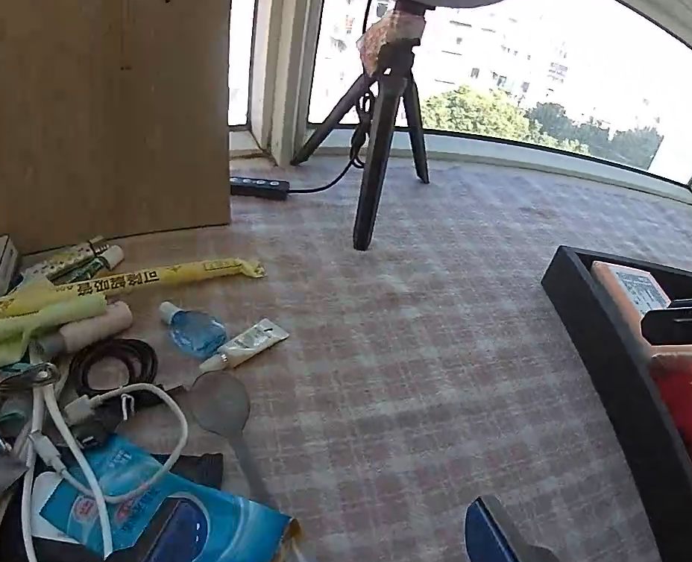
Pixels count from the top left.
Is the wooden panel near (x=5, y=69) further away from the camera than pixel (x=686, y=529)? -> yes
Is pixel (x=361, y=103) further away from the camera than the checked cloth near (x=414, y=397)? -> yes
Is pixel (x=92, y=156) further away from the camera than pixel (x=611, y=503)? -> yes
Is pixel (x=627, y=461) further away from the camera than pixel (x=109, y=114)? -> no
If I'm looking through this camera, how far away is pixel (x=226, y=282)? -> 13.7 inches
